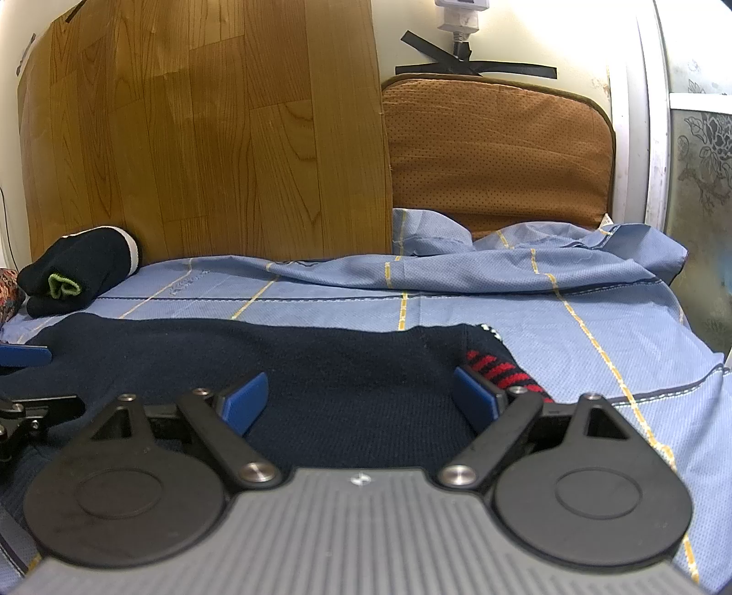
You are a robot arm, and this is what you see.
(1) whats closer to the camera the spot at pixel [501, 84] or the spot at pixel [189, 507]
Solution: the spot at pixel [189, 507]
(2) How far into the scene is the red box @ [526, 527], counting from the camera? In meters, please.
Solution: no red box visible
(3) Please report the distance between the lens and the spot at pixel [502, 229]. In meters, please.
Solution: 0.367 m
